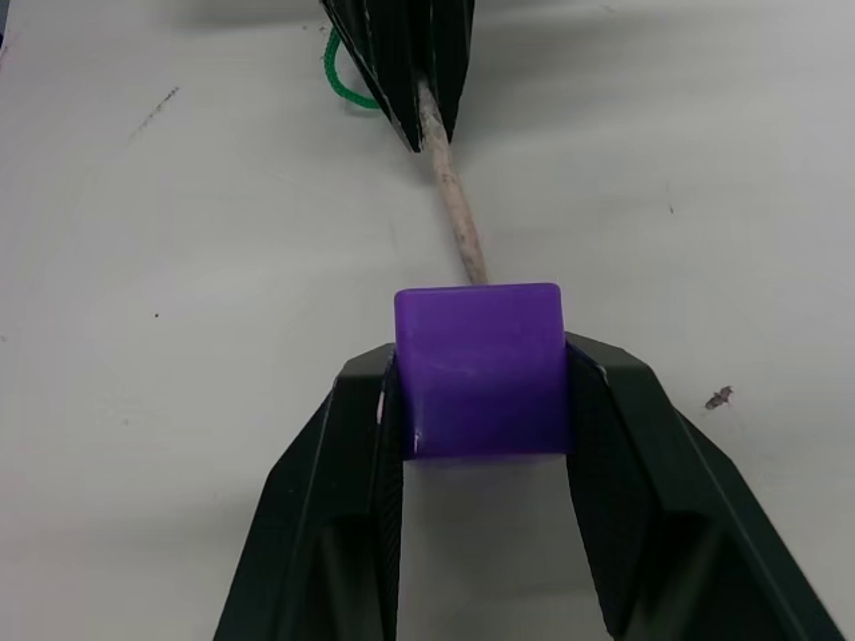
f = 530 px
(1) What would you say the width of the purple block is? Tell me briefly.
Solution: 1.0in
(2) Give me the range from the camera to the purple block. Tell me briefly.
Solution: 3.3in, roughly.
